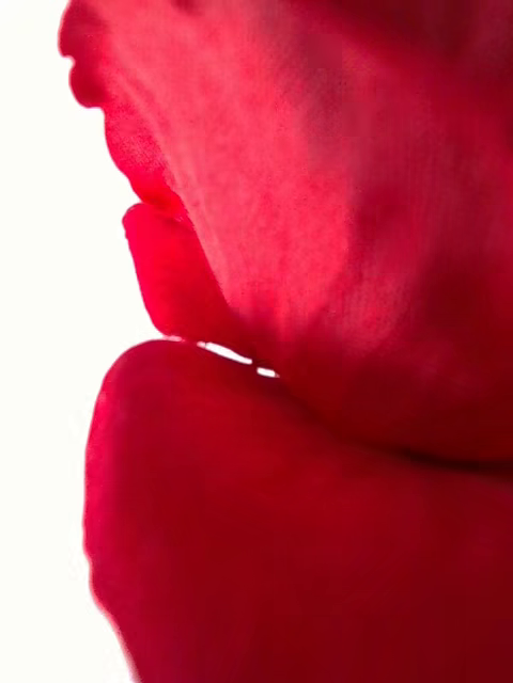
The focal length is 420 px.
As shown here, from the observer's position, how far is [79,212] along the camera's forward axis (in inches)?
9.07

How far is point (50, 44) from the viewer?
20.3 centimetres

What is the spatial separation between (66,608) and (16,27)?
1.381 feet

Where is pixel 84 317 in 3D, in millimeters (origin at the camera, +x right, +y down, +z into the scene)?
(-100, -15, 253)

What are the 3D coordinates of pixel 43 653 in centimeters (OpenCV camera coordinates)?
(-19.7, 29.6, 39.5)

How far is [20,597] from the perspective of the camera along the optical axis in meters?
0.370

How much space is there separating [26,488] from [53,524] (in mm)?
37

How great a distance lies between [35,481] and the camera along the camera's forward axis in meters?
0.313

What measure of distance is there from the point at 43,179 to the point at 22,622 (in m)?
0.394

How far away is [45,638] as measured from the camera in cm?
38.5

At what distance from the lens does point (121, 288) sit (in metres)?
0.241

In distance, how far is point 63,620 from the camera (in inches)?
14.54

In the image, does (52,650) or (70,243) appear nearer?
(70,243)

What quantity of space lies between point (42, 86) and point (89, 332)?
0.434 feet

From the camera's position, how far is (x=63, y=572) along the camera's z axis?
34.5 cm

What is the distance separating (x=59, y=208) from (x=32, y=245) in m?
0.030

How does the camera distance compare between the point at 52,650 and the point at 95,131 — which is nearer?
the point at 95,131

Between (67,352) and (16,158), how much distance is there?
11.4cm

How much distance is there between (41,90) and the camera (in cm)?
21.2

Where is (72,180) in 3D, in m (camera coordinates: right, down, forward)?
(-0.096, -0.088, 0.225)

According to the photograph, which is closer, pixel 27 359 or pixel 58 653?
pixel 27 359
